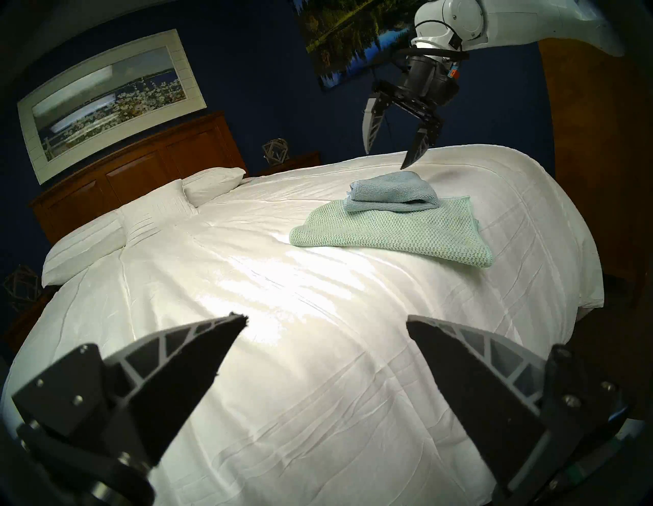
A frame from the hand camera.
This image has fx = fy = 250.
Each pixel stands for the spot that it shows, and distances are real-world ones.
How far does the point at column 423, row 313 sit from the point at column 385, row 437?

Between the point at column 385, row 437 and the point at column 423, row 313, the distance is 0.13 metres.

I want to know how far the point at column 385, row 437 is from the camera.

The picture puts the point at column 385, row 437 at a depth of 0.20 metres.

I wonder if the point at column 455, row 170 is further away from the camera than the point at column 423, row 313.

yes

I'd like to know which is nearer the camera: the point at column 542, row 70 or the point at column 259, row 152.

Of the point at column 542, row 70 and the point at column 259, row 152, nearest the camera position is the point at column 542, row 70.

